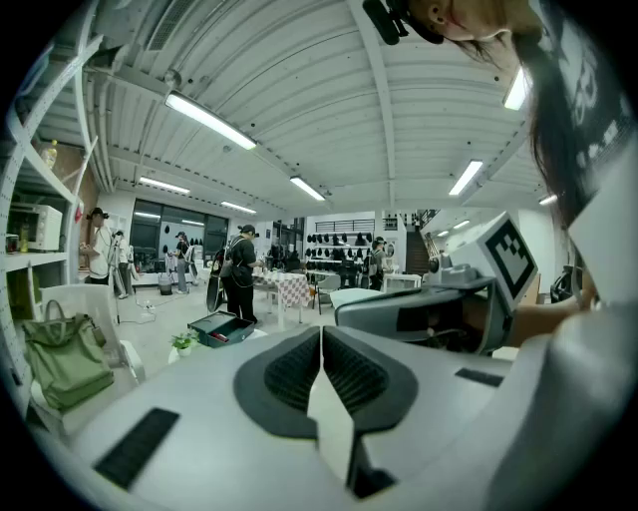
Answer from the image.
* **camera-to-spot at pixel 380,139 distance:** 1.8 m
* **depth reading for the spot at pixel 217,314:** 0.7 m
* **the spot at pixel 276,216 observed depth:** 4.9 m
